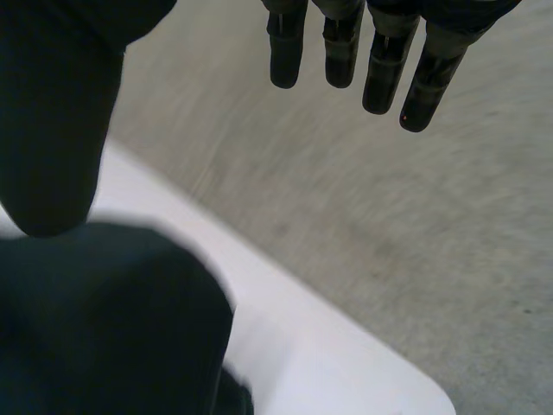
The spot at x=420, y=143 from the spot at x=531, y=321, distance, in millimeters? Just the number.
357

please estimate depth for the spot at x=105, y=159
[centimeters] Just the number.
73.9

